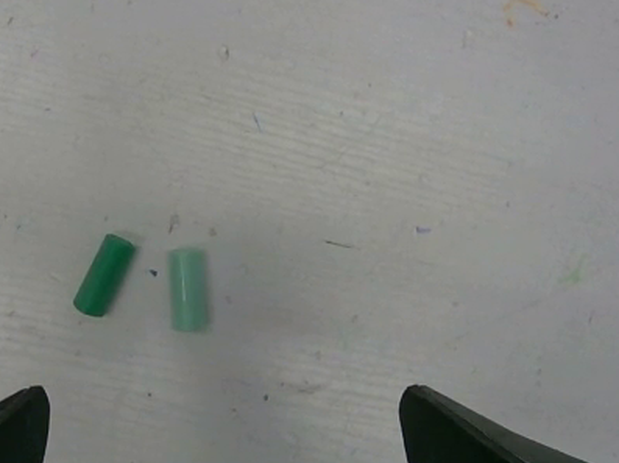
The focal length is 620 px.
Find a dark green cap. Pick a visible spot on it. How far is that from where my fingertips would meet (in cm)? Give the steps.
Where the fingertips would meet: pixel (223, 373), depth ≈ 14.9 cm
Dark green cap: pixel (103, 278), depth ≈ 22.8 cm
Forward = object depth - fingertip depth = 22.8 - 14.9 = 7.9 cm
Right of the fingertips ≈ -4.5 cm
Down from the fingertips ≈ -2.6 cm
Distance = √(forward² + right² + down²) = √(7.9² + (-4.5)² + (-2.6)²) = 9.5 cm
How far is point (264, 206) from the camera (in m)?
0.232
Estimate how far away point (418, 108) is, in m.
0.227
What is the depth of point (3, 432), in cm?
12.0
